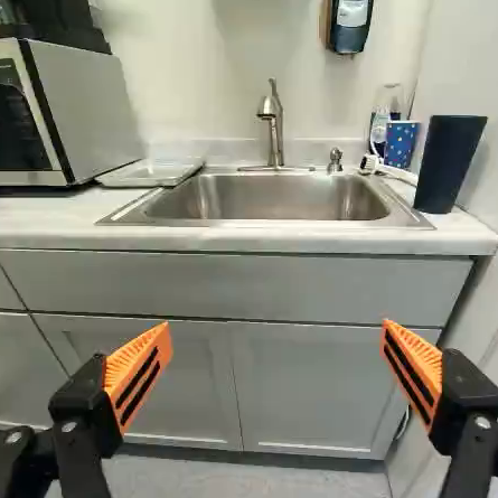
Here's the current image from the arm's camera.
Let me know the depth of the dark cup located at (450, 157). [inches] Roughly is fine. ~18 inches
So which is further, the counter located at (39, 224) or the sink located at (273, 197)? The sink
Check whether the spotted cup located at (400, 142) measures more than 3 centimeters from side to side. Yes
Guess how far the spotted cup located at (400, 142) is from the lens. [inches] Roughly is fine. ~30 inches
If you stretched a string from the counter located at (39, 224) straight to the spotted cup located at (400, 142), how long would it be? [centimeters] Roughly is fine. ~90 centimeters
